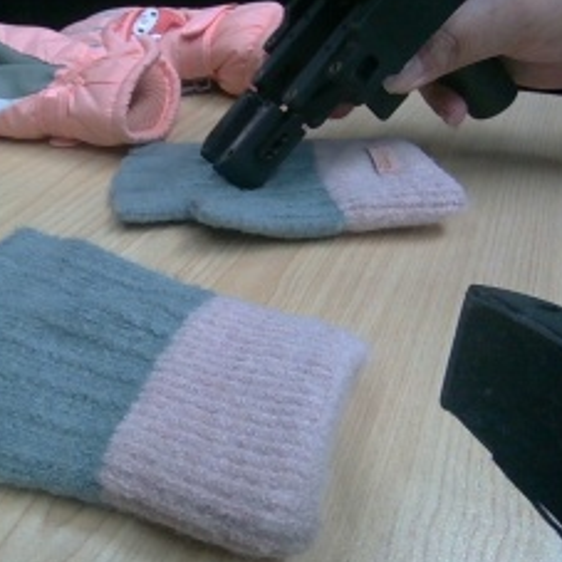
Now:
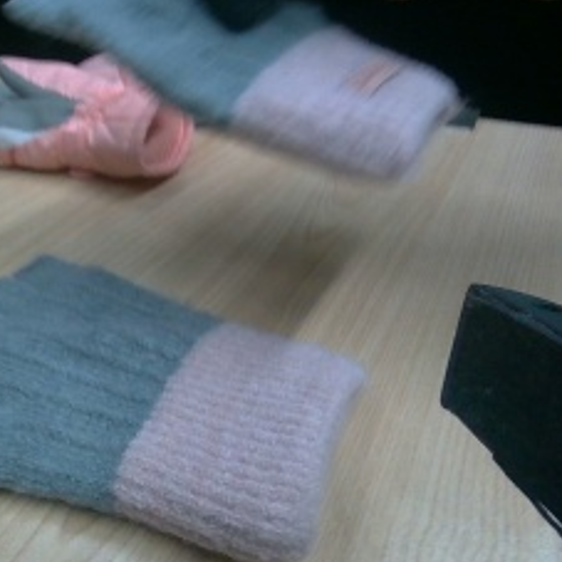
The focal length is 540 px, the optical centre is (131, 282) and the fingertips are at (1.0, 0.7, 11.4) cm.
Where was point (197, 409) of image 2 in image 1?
[190, 390]
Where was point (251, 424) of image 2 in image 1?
[248, 405]
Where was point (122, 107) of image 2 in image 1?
[105, 72]
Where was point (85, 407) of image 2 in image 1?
[68, 389]
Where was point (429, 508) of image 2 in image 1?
[437, 490]
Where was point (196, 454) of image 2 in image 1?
[189, 438]
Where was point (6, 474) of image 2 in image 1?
out of view
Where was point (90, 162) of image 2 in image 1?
[72, 130]
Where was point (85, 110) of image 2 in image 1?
[65, 76]
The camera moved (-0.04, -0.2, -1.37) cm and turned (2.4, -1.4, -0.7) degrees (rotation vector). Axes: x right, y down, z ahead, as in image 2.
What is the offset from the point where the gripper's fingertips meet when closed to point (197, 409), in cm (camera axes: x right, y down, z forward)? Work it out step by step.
Same point in image 1: (190, 390)
Lens distortion: small
With the camera's turn undone = (190, 390) rotated by (-2.4, 1.4, 0.7) degrees = (203, 415)
Disparity in x = 203 - 197 = 6 px, too small to triangulate
Estimated depth: about 16.1 cm
Right of the camera = (x - centre x) * depth / focal length = (197 - 131) * 16.1 / 540 = 2.0 cm
Down from the camera = (y - centre y) * depth / focal length = (409 - 282) * 16.1 / 540 = 3.8 cm
From the fingertips = (right, down, depth) - fingertips = (2.0, 3.8, 16.1) - (1.0, 0.7, 11.4) = (1.0, 3.1, 4.7) cm
Between the fingers? no
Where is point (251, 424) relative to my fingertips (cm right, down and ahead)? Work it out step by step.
Same point in image 1: (248, 405)
Lens distortion: small
With the camera's turn undone = (248, 405) rotated by (-2.4, 1.4, 0.7) degrees = (262, 431)
Disparity in x = 262 - 251 = 11 px
Pixels from centre = 262 - 131 = 131 px
Depth = (focal length * move right - pixels from centre * move ahead) / disparity = (540 * (-0.04) - 131 * (-1.37)) / 11 = (-21.6 - (-179.47)) / 11 = 157.87 / 11 = 14.4 cm
Right of the camera = (x - centre x) * depth / focal length = (251 - 131) * 14.4 / 540 = 3.2 cm
Down from the camera = (y - centre y) * depth / focal length = (424 - 282) * 14.4 / 540 = 3.8 cm
From the fingertips = (right, down, depth) - fingertips = (3.2, 3.8, 14.4) - (1.0, 0.7, 11.4) = (2.2, 3.1, 3.0) cm
Between the fingers? no
